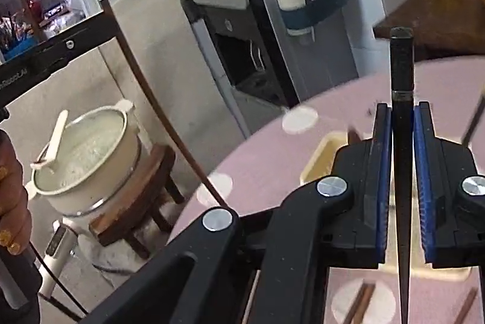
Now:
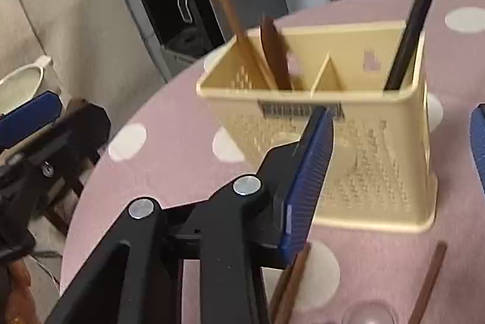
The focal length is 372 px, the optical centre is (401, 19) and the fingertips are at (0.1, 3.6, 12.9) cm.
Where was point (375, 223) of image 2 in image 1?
[425, 271]
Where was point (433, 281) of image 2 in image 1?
[464, 317]
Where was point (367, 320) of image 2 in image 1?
out of view
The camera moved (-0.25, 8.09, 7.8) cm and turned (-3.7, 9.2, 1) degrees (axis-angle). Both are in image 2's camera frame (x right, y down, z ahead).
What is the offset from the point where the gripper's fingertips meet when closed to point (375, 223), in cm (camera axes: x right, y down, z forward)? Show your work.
Match in image 1: (425, 271)
Lens distortion: too large to triangulate
Depth ≈ 26.4 cm
Right of the camera ≈ -2.1 cm
Down from the camera ≈ 16.2 cm
Offset = (right, down, depth) − fingertips = (-2.1, 16.2, 26.4) − (0.1, 3.6, 12.9) = (-2.2, 12.6, 13.5) cm
Would closing now pinch that exact spot? no
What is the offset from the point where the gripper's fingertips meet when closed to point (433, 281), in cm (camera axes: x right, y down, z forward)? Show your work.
Match in image 1: (464, 317)
Lens distortion: too large to triangulate
Depth ≈ 21.8 cm
Right of the camera ≈ 2.3 cm
Down from the camera ≈ 18.8 cm
Offset = (right, down, depth) − fingertips = (2.3, 18.8, 21.8) − (0.1, 3.6, 12.9) = (2.2, 15.2, 8.9) cm
Would closing now pinch that exact spot? no
